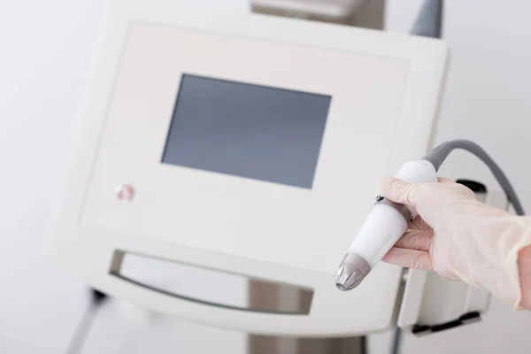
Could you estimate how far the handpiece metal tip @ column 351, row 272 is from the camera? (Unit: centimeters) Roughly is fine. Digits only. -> 82
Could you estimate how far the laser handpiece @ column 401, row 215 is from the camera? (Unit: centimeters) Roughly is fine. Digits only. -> 88
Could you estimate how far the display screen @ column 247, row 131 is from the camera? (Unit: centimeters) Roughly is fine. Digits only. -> 105
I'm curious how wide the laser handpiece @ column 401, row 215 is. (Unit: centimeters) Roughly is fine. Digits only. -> 5
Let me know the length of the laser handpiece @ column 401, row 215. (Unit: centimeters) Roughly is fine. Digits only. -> 18
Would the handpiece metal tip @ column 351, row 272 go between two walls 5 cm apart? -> Yes.
